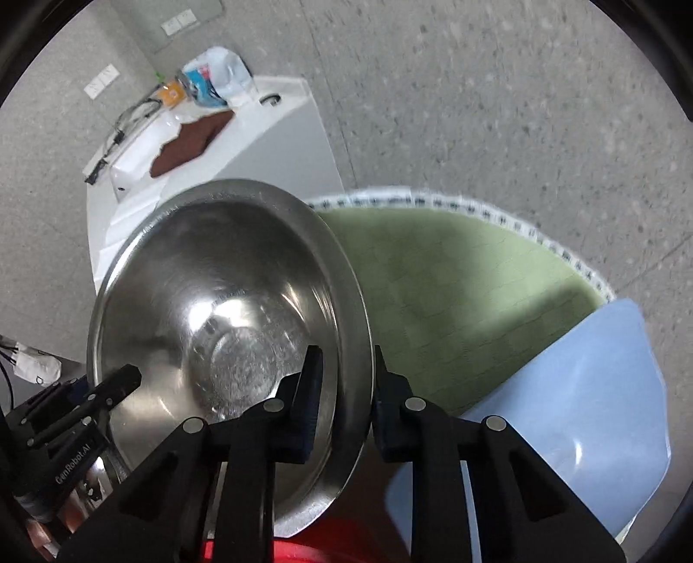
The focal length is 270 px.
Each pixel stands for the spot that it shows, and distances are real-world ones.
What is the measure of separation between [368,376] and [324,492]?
4.9 centimetres

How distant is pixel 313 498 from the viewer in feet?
0.246

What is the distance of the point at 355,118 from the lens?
0.428m

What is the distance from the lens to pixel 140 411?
136 millimetres

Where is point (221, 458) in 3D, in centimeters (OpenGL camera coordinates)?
(-3.7, -5.4, -6.3)

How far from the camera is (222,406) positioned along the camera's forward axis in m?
0.159

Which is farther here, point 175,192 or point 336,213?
point 175,192

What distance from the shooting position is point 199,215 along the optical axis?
0.149 meters

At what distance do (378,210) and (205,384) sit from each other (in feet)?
0.603

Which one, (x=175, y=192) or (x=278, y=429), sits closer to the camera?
(x=278, y=429)

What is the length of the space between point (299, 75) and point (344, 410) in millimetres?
559

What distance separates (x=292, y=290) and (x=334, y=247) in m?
0.062

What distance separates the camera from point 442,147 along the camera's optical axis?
0.352 meters

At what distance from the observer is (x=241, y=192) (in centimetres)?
13.7

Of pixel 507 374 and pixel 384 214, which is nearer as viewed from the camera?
pixel 507 374

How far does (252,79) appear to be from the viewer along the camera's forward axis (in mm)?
464

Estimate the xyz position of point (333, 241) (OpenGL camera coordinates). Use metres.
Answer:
(-0.004, 0.019, -0.116)

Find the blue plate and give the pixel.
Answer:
(585, 390)

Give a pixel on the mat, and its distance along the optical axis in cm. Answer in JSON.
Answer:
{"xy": [455, 295], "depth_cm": 16.3}
